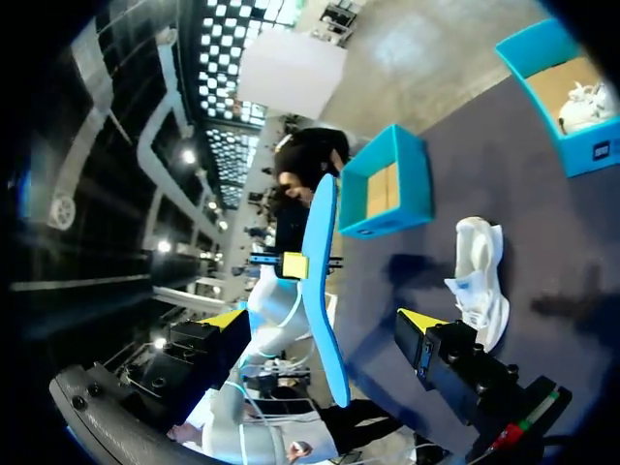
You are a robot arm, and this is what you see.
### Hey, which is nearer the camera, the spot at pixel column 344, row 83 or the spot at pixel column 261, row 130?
The spot at pixel column 344, row 83

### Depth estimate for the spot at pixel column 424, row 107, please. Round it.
5 ft

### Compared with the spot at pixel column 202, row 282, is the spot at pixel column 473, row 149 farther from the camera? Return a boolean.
False

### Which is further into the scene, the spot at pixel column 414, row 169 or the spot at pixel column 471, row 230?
The spot at pixel column 414, row 169

